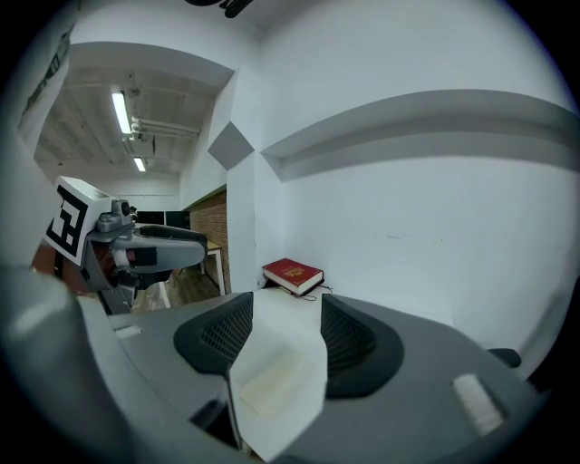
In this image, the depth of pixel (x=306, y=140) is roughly 0.54 m.
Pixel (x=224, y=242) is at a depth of 1.53 m.
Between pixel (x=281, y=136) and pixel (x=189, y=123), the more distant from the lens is pixel (x=189, y=123).
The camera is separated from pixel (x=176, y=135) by 1.82 m.
